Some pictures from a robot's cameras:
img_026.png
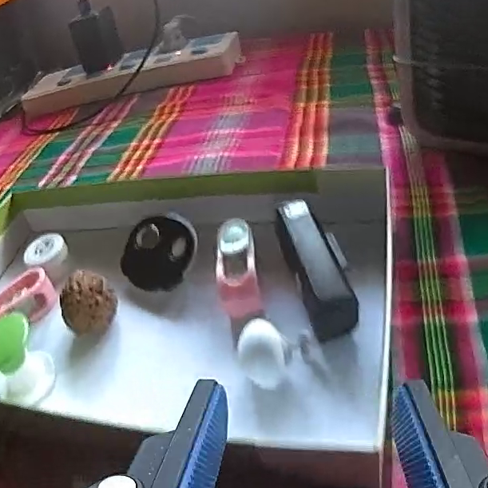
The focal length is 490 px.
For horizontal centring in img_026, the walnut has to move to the right.
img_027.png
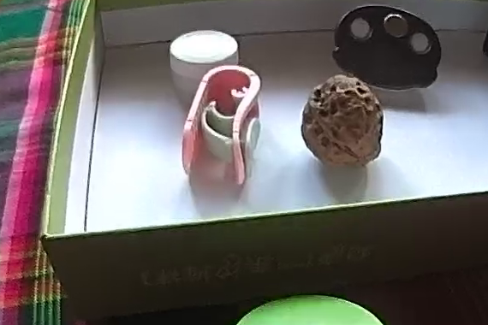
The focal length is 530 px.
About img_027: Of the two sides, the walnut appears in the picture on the right.
